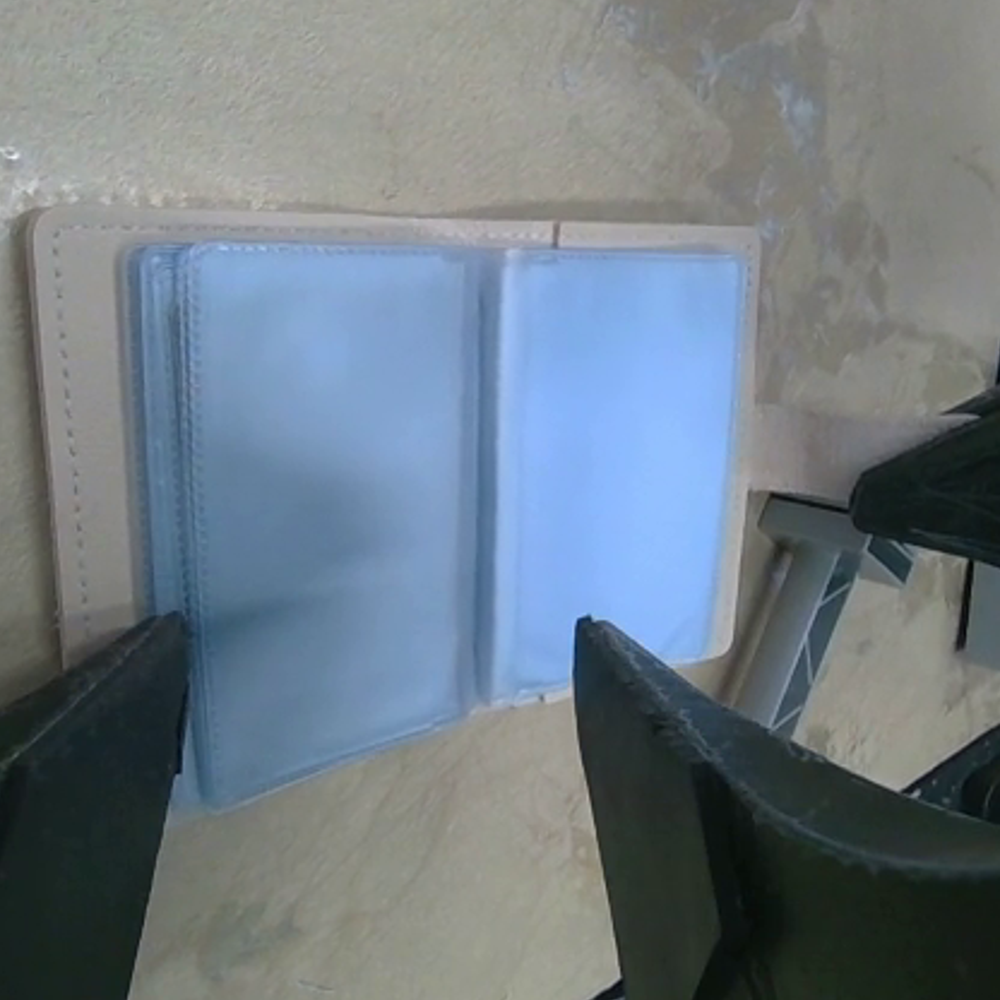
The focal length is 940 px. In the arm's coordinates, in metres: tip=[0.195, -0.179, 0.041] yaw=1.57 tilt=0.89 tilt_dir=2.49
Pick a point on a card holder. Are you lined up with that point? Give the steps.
Card holder: at (421, 457)
Spot straight below the gripper: (302, 602)
Offset right in the picture ≈ 0.026 m
Offset up in the picture ≈ 0.024 m
Picture right, in the arm's axes = (cos(yaw), sin(yaw)) = (cos(1.57), sin(1.57)) = (0.001, 1.000)
Picture up, in the arm's axes = (-sin(yaw), cos(yaw)) = (-1.000, 0.001)
Move = offset right × picture right + offset up × picture up = 0.026 × (0.001, 1.000) + 0.024 × (-1.000, 0.001) = (-0.024, 0.026) m
New position = tip + move = (0.195, -0.179) + (-0.024, 0.026) = (0.171, -0.153) m
Length of the move = √((-0.024)² + 0.026²) = 0.035 m
Lined up (within 0.02 m)? 0.035 ≥ 0.02, so no
